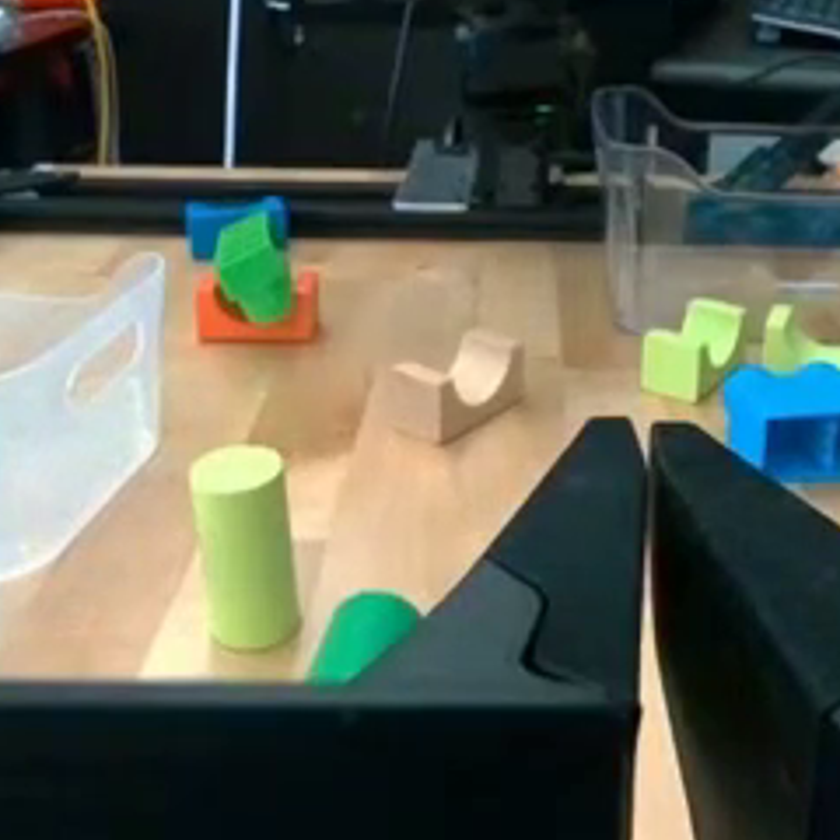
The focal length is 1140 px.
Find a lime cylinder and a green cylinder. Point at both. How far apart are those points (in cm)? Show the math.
Lime cylinder: at (239, 498), depth ≈ 34.9 cm
Green cylinder: at (372, 617), depth ≈ 33.8 cm
Offset across the image ≈ 5.4 cm
Depth offset = 34.9 - 33.8 = 1.1 cm
Distance = √(offset across the image² + depth offset²) = √(5.4² + 1.1²) = 5.5 cm
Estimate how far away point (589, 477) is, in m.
0.090
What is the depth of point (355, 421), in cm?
52.0
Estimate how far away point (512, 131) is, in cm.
75.0
